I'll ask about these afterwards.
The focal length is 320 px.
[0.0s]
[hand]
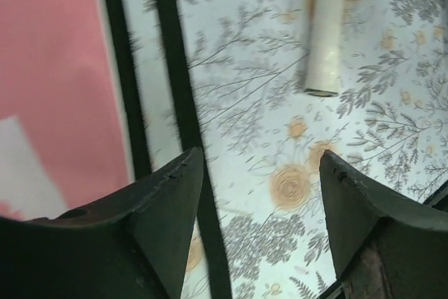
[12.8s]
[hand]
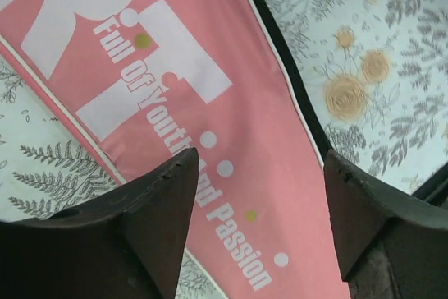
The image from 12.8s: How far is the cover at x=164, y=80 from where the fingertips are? 119 mm
